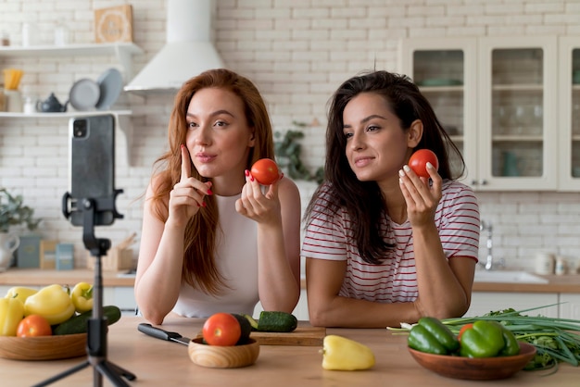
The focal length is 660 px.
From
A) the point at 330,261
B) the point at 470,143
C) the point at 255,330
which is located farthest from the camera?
the point at 470,143

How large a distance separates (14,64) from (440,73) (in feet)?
9.75

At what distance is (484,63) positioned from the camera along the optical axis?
166 inches

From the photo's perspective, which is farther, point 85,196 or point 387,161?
point 387,161

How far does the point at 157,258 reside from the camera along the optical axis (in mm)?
2117

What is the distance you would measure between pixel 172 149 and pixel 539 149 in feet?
9.10

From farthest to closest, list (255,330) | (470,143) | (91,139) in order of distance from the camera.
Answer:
(470,143) → (255,330) → (91,139)

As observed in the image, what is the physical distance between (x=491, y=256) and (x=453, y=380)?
3131mm

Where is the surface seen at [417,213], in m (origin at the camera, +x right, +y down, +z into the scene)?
(0.38, 0.06, 1.94)

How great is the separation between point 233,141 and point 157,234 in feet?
1.35

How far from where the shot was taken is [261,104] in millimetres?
2381

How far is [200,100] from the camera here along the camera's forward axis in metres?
2.27

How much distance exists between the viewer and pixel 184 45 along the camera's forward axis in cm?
430

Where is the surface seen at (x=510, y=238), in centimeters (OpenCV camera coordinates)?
(151, 31, 450)

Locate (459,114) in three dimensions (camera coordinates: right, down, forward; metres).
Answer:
(1.10, -0.51, 4.27)

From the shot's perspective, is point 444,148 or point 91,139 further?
point 444,148

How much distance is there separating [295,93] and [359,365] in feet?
10.9

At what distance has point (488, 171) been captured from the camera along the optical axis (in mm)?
4199

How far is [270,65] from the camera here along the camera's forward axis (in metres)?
4.61

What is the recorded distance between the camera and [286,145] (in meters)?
4.54

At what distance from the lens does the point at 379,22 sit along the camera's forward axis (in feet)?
15.0

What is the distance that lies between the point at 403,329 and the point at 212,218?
81 cm
